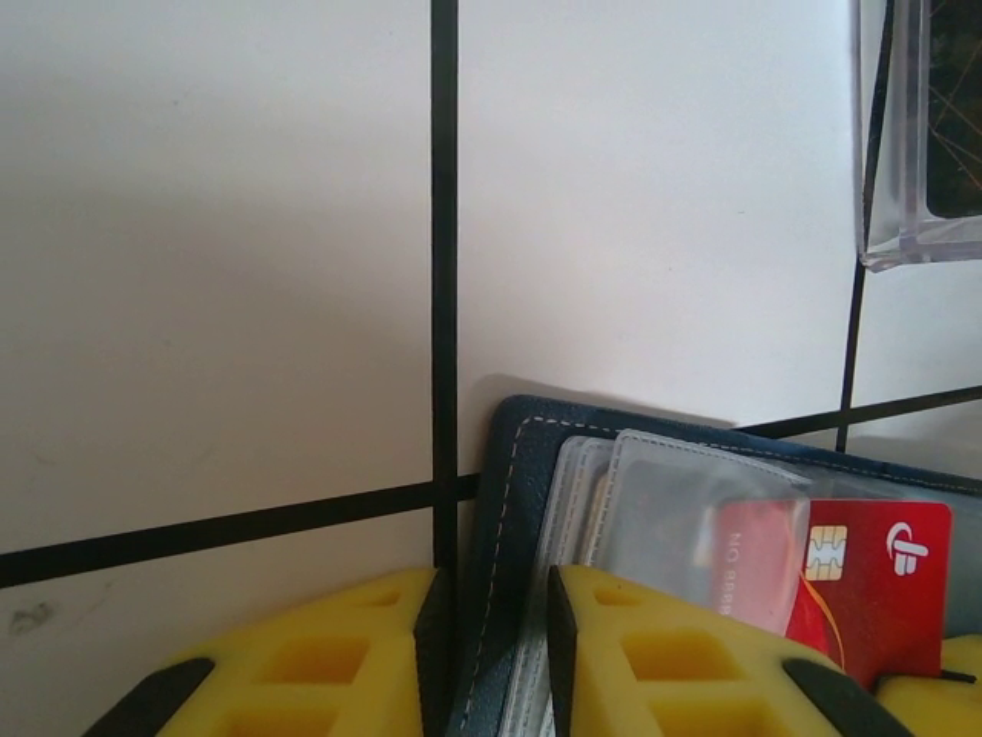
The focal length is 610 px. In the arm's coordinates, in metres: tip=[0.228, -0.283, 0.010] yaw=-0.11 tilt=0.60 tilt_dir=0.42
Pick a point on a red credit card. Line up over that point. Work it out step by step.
Red credit card: at (867, 607)
Spot straight below the gripper: (497, 593)
Gap right in the picture ~ 0.075 m
Gap up in the picture ~ -0.018 m
Picture right, in the arm's axes = (cos(yaw), sin(yaw)) = (cos(-0.11), sin(-0.11)) = (0.994, -0.110)
Picture up, in the arm's axes = (-sin(yaw), cos(yaw)) = (0.110, 0.994)
Move = gap right * picture right + gap up * picture up = 0.075 * (0.994, -0.110) + (-0.018) * (0.110, 0.994) = (0.073, -0.026) m
Goal = tip + move = (0.228, -0.283) + (0.073, -0.026) = (0.301, -0.309) m
Distance to move = sqrt(0.073**2 + (-0.026)**2) = 0.077 m
Already lined up (within 0.02 m)? 0.077 >= 0.02, so no
